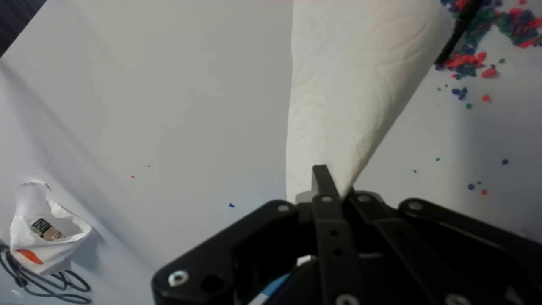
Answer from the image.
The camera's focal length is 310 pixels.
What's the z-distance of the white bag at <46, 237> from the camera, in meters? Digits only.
0.716
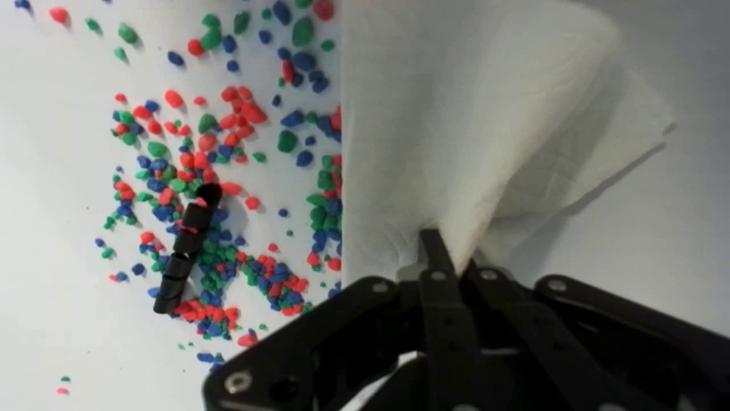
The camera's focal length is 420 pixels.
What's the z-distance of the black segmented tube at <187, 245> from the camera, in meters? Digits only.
0.187
